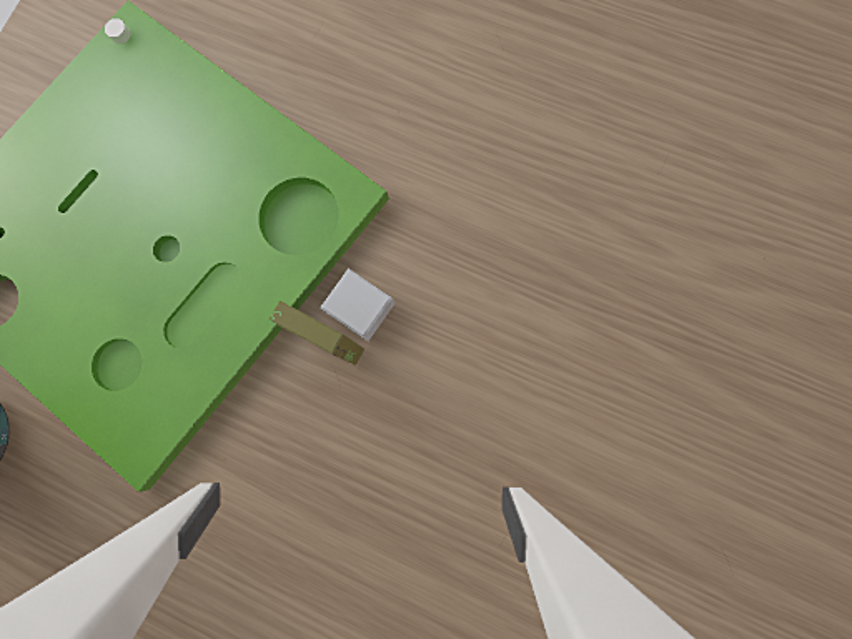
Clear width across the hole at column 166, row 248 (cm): 1.5
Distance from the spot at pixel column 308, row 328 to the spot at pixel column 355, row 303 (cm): 4.8
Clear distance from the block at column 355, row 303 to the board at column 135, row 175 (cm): 1.2
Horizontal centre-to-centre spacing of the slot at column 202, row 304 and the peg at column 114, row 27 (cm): 17.5
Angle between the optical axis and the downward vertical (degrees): 10
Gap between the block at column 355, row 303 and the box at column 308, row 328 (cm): 0.4
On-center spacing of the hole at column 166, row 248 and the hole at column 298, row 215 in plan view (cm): 7.5
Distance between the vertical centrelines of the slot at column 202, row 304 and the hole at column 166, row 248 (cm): 3.9
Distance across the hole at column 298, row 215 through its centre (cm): 4.5
